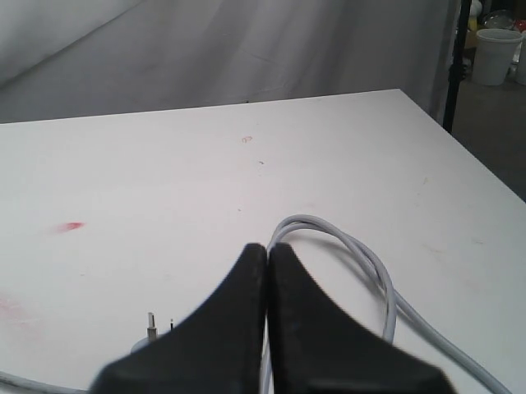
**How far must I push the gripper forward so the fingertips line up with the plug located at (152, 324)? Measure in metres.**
0.125 m

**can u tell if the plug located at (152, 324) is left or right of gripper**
Left

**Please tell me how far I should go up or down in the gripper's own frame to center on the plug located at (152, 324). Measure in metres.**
Down by 0.116 m

